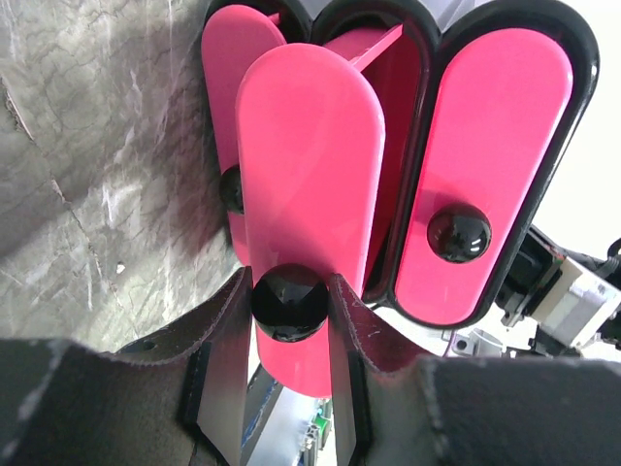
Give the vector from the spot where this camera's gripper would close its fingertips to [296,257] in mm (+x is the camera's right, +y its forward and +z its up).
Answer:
(1, 3, 9)

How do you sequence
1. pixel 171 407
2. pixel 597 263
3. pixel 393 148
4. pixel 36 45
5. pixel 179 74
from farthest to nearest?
pixel 597 263 → pixel 393 148 → pixel 179 74 → pixel 36 45 → pixel 171 407

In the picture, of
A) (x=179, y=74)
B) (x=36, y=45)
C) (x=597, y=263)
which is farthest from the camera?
(x=597, y=263)

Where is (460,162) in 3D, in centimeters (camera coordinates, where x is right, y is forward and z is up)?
(7.2, 18.0, 3.5)

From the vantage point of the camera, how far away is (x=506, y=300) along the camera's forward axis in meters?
0.316

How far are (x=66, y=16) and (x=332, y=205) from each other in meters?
0.115

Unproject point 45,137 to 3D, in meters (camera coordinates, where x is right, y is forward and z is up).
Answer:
(-0.096, 0.136, 0.036)

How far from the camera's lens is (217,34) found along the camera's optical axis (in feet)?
0.577

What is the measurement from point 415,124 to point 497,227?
6.8 cm

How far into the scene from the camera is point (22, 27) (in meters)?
0.121

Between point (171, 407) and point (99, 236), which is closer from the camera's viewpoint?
point (171, 407)

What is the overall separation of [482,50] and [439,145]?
0.142ft

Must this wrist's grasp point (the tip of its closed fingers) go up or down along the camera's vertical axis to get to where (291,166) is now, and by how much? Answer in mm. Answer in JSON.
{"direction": "up", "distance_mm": 41}

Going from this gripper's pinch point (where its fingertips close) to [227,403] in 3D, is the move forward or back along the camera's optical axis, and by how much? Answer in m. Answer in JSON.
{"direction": "back", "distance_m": 0.058}

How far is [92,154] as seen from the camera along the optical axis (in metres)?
0.157

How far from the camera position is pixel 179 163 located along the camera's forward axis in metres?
0.210

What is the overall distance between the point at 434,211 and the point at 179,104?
14.5cm

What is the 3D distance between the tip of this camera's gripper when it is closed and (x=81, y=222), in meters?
0.095

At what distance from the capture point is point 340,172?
0.129 m

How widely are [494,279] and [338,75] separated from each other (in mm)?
159

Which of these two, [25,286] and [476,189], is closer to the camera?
[25,286]

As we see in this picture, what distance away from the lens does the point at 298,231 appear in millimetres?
145

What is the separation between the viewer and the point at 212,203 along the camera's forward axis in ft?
0.826

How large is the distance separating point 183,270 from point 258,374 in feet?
0.774

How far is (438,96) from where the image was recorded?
166 millimetres

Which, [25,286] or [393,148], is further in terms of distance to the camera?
[393,148]

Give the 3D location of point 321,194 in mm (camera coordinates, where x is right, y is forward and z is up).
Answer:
(4, 134, 14)
